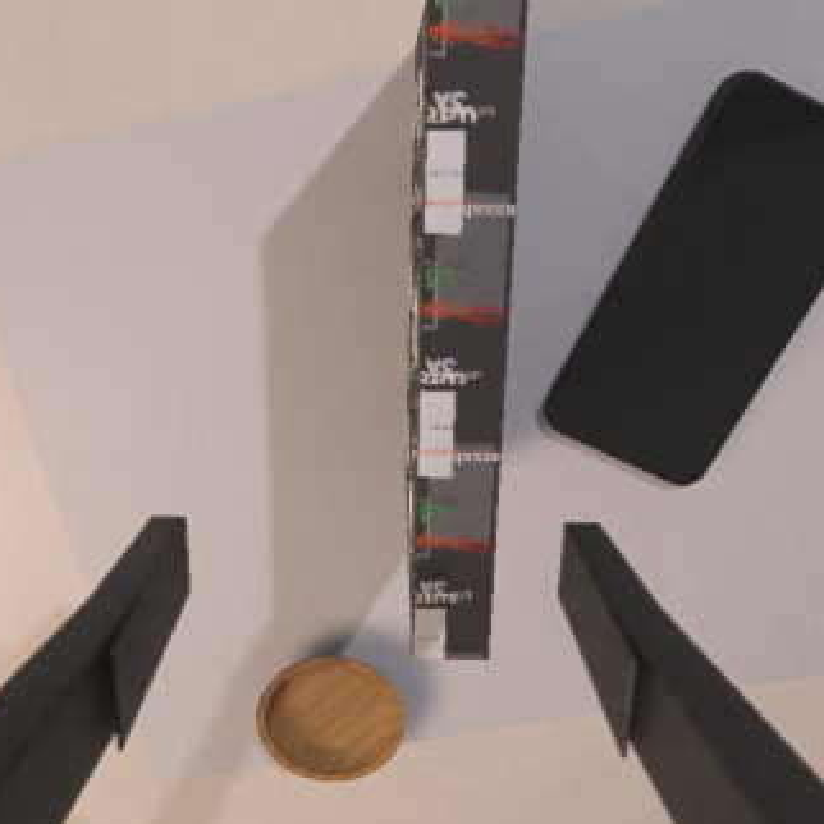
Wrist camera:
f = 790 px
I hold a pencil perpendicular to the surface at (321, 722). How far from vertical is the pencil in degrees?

0

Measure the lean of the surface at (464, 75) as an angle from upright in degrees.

90

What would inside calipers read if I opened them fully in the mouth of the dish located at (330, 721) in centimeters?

5.8

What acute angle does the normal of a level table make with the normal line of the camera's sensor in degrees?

20

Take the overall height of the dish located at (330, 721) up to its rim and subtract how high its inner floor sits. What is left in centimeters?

0.9

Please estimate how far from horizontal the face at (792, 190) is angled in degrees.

0

